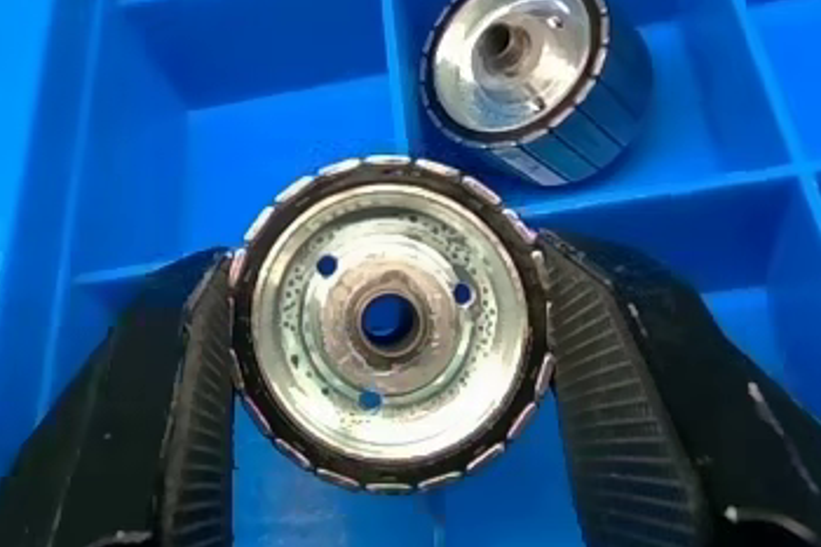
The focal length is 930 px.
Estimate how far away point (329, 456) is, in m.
0.110
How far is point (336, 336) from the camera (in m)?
0.114
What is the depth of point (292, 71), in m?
0.184
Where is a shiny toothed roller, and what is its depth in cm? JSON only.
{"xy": [538, 78], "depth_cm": 14.6}
